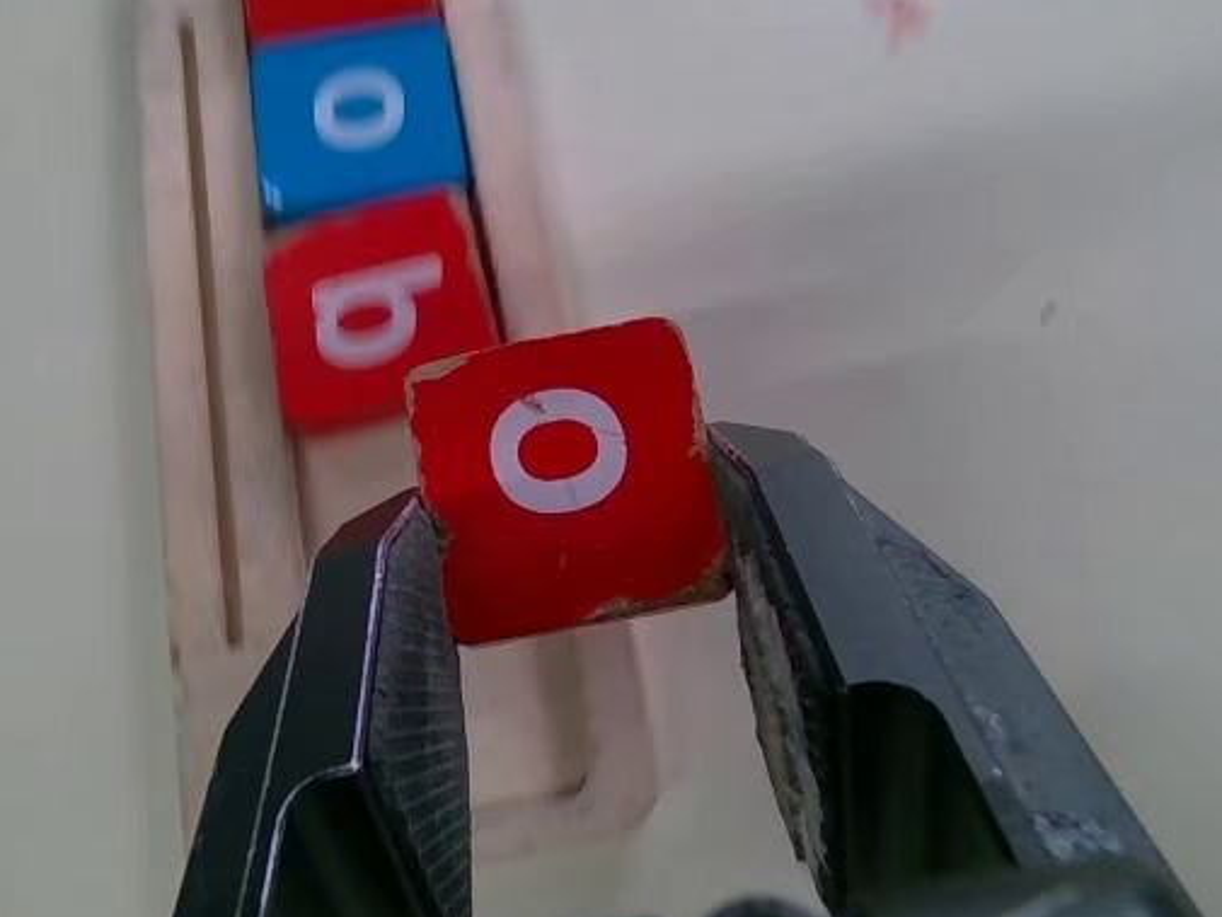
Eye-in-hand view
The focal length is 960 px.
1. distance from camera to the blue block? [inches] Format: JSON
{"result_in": 5.4}
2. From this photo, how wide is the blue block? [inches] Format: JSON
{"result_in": 1.1}
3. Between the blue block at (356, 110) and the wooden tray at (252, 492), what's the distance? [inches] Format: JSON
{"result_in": 2.3}
